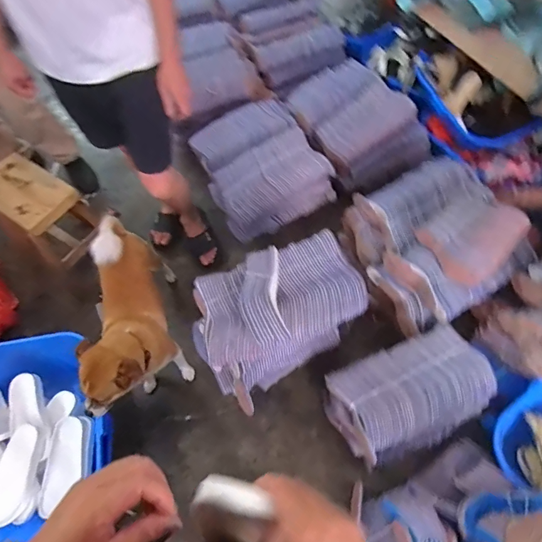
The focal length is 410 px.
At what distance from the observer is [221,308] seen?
104.3cm

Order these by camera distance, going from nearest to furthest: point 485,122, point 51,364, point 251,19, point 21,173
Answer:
1. point 51,364
2. point 21,173
3. point 485,122
4. point 251,19

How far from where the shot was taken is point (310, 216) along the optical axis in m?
1.65

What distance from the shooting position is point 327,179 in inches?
60.04

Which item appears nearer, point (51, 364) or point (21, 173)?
point (51, 364)

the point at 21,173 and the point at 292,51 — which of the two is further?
the point at 292,51

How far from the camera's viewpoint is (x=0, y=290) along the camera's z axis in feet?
5.11

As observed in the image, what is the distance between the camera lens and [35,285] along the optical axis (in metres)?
1.59

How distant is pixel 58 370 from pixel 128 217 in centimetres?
96.7

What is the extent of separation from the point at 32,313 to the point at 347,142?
1441 millimetres

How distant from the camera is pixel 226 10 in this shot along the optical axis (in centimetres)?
228.0

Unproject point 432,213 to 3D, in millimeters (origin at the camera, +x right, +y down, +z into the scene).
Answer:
(519, -185, 1322)

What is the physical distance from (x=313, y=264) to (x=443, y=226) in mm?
410

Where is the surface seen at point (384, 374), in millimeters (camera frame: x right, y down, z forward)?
(313, 284, 1130)

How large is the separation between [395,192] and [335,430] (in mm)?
785

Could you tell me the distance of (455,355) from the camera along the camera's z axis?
3.701 ft

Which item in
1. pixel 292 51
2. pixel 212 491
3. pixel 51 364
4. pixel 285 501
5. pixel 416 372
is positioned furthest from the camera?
pixel 292 51

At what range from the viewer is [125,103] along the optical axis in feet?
3.59

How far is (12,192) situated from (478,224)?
1475 mm

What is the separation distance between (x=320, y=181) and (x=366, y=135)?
38.9cm

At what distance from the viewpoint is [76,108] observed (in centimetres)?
127.4

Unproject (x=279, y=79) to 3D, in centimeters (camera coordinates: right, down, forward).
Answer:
(4.2, -94.4, 203.2)
